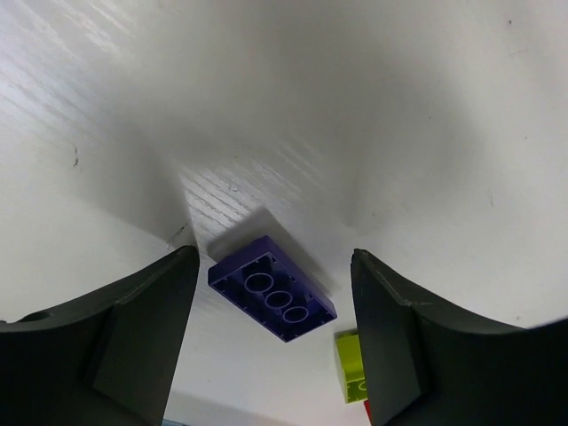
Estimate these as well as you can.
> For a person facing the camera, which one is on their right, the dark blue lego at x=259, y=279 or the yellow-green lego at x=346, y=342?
the dark blue lego
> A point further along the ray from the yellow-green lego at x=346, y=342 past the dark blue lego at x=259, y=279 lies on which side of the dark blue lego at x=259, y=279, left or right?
left
